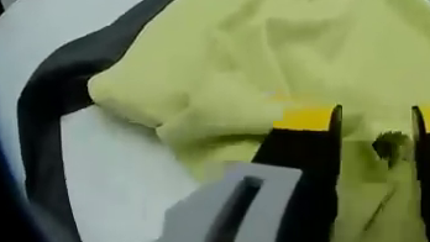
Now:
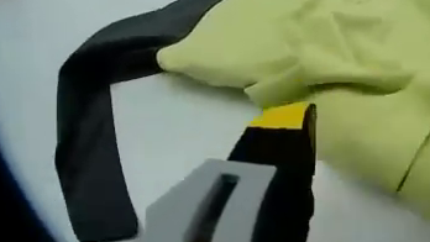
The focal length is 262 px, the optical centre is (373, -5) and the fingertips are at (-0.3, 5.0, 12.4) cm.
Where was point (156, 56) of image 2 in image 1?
[87, 85]
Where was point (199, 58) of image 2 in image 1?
[117, 90]
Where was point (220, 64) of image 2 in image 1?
[134, 98]
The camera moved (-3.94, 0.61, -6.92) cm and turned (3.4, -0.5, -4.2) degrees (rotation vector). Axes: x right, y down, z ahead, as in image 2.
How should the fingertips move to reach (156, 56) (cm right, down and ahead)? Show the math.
In image 1: (87, 85)
Lens distortion: too large to triangulate
Estimated depth ≈ 17.8 cm
Right of the camera ≈ -20.6 cm
Down from the camera ≈ 5.7 cm
From the fingertips = (right, down, depth) − fingertips = (-20.6, 5.7, 17.8) − (-0.3, 5.0, 12.4) = (-20.3, 0.7, 5.4) cm
Is that point where the fingertips would close? no
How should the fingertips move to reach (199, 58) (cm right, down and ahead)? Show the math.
In image 1: (117, 90)
Lens distortion: too large to triangulate
Estimated depth ≈ 18.3 cm
Right of the camera ≈ -14.9 cm
Down from the camera ≈ 5.4 cm
From the fingertips = (right, down, depth) − fingertips = (-14.9, 5.4, 18.3) − (-0.3, 5.0, 12.4) = (-14.6, 0.4, 5.9) cm
Is that point where the fingertips would close? no
